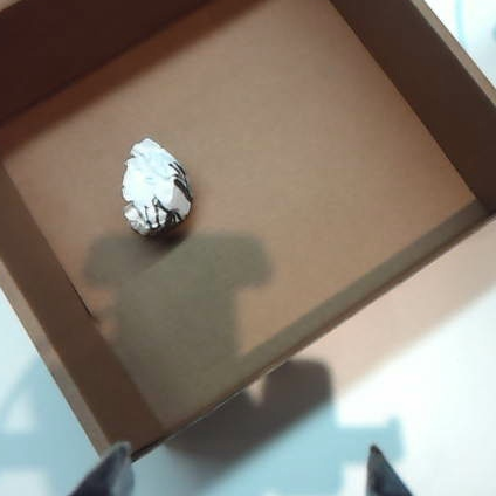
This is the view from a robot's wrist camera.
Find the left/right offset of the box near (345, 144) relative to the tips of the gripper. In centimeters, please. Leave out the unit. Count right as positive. 3.1
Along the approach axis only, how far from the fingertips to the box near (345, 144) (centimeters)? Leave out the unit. 20.6
